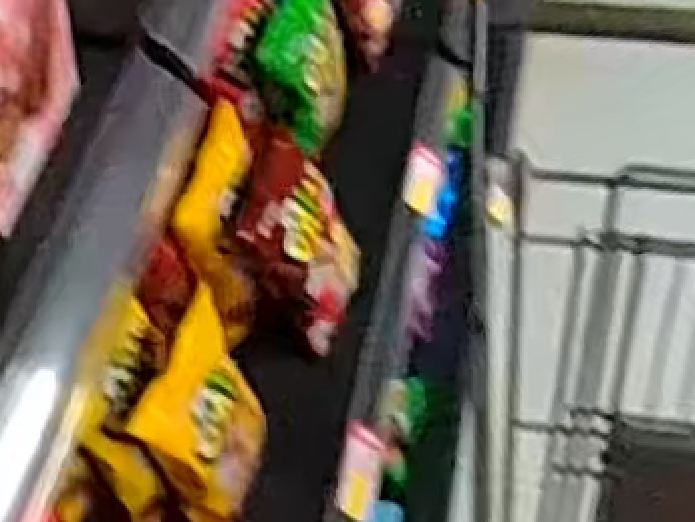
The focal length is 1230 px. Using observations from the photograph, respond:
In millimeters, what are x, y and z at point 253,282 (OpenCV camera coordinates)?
(-93, 21, 1205)

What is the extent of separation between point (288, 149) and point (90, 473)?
345 mm

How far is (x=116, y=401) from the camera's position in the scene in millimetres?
1020

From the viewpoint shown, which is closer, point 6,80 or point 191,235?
point 6,80

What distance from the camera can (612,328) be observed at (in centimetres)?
85.3

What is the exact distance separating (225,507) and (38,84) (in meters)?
0.567

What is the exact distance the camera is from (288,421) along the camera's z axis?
1249mm

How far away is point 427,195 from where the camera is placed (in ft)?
4.459

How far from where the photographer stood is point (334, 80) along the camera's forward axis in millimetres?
1305

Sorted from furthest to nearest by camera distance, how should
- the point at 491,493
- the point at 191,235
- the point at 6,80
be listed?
the point at 191,235, the point at 491,493, the point at 6,80

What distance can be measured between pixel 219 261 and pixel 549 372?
390 millimetres

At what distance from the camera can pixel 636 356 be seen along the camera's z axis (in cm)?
86.1

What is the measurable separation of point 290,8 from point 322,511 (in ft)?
1.657

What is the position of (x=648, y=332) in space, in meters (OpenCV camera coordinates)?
(0.202, 0.047, 0.849)

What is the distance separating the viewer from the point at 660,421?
0.881 meters

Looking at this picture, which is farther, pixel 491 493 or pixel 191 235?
pixel 191 235

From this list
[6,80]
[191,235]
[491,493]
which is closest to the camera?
[6,80]

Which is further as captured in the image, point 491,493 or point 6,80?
point 491,493

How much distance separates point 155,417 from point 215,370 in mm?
83

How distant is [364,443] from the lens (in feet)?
3.871

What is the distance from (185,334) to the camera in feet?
3.354

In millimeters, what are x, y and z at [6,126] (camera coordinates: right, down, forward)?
(-152, -60, 539)

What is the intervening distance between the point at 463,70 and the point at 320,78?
0.296 meters
